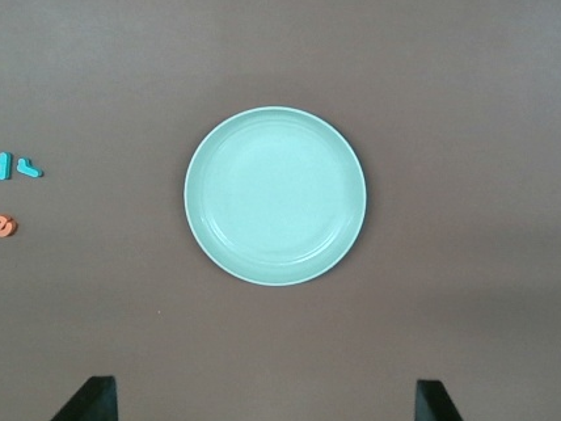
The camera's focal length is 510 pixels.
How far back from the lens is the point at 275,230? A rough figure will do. 58 centimeters
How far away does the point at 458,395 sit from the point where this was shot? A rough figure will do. 61 centimeters
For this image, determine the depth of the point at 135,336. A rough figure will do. 63 centimeters
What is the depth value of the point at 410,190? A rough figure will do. 57 centimeters
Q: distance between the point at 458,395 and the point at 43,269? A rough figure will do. 52 centimeters
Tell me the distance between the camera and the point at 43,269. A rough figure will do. 62 centimeters
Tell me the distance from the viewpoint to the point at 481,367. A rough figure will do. 60 centimeters
